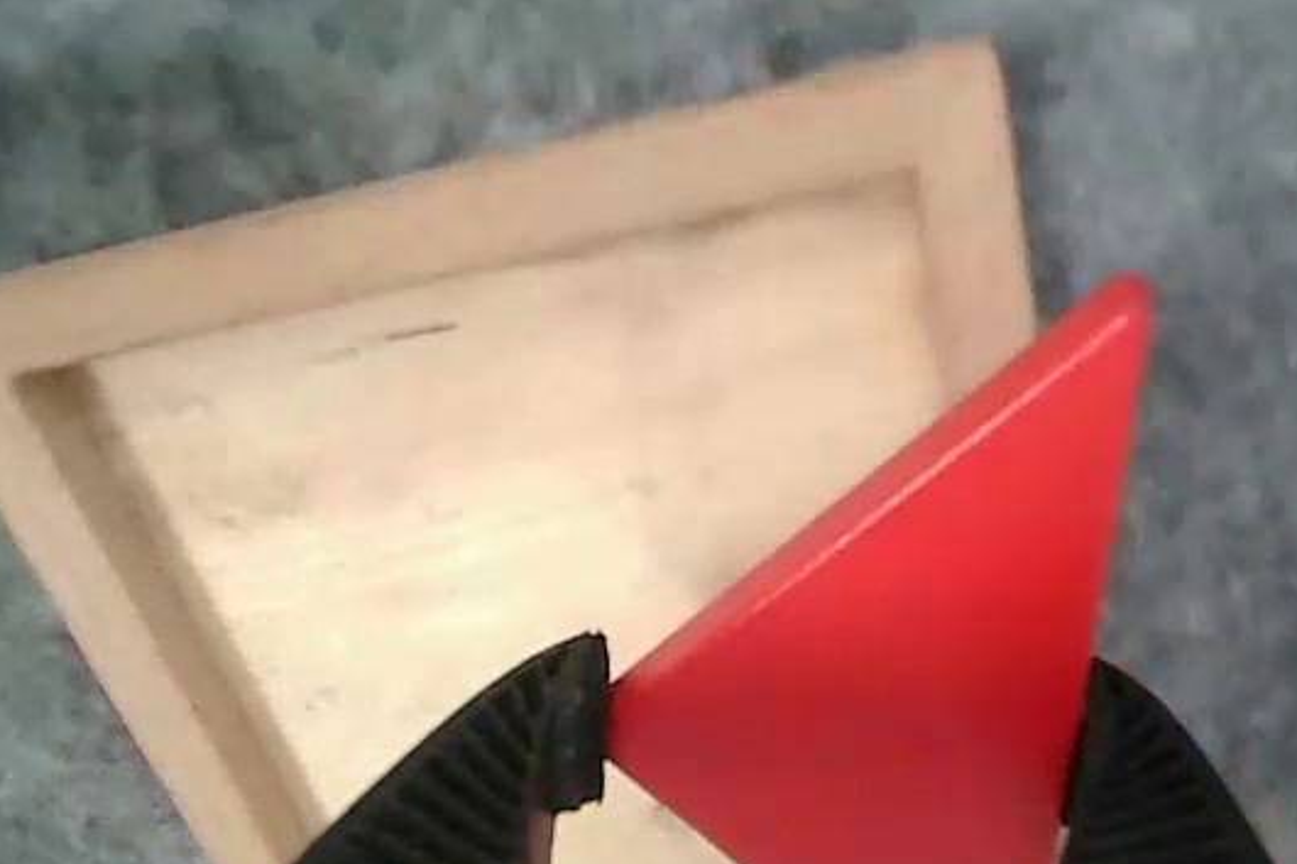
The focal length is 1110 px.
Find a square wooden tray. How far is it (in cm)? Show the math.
Location: (321, 456)
Endpoints: (66, 618), (994, 61)
Size in the image = √((994 - 66)² + (618 - 61)²) = 1082 px
True size ≈ 13.0 cm
Distance from the camera = focal length · true size / size in the image = 1110 · 13.0 / 1082 = 13.3 cm
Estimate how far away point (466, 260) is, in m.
0.120
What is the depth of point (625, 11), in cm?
11.9
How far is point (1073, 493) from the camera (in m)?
0.101
